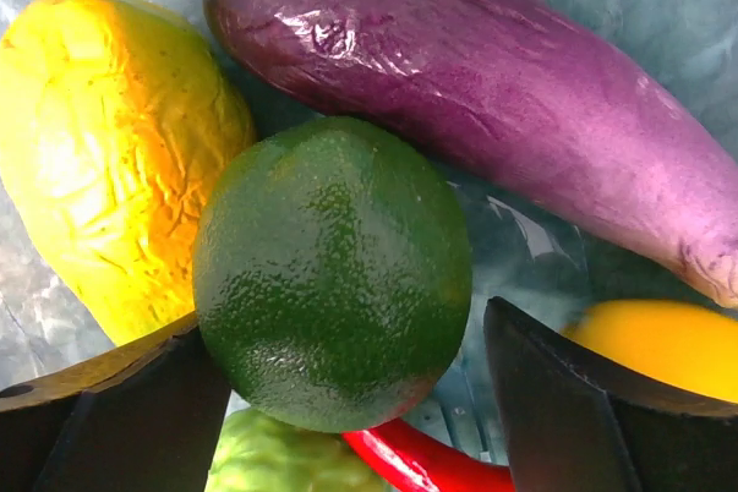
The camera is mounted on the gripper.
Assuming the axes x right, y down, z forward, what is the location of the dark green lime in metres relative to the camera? (-0.008, 0.005, 0.089)
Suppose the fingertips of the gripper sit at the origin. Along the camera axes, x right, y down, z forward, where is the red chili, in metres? (0.028, 0.058, 0.002)
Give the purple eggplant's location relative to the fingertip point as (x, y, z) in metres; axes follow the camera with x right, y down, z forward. (0.030, -0.045, -0.053)
